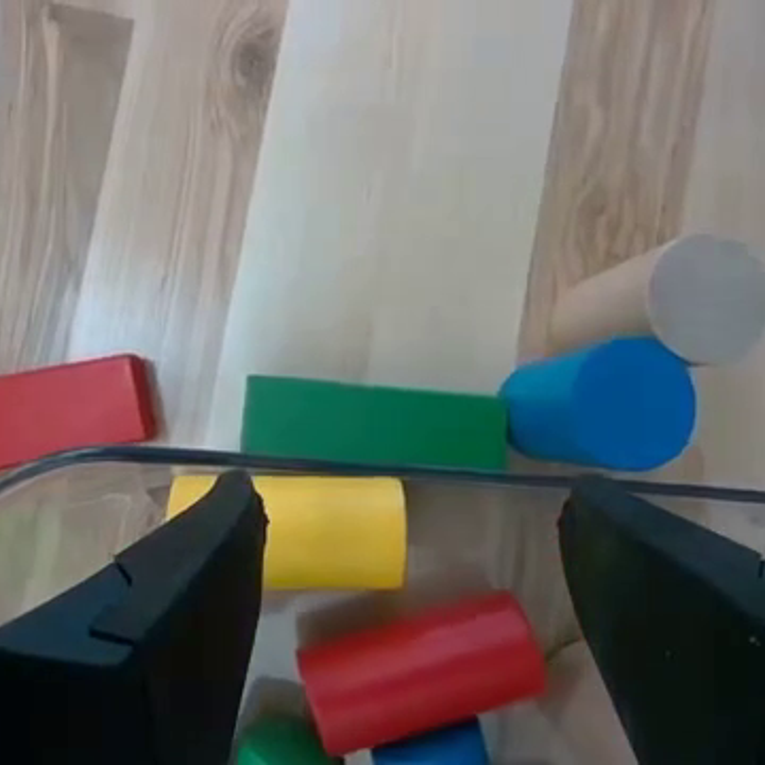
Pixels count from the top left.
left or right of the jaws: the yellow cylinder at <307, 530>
left
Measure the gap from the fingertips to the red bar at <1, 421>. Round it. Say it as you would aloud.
five inches
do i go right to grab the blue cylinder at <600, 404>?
yep
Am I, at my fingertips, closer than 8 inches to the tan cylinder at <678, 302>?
yep
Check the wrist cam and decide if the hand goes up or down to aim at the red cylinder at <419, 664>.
down
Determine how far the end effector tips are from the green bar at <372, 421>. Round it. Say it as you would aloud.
three inches
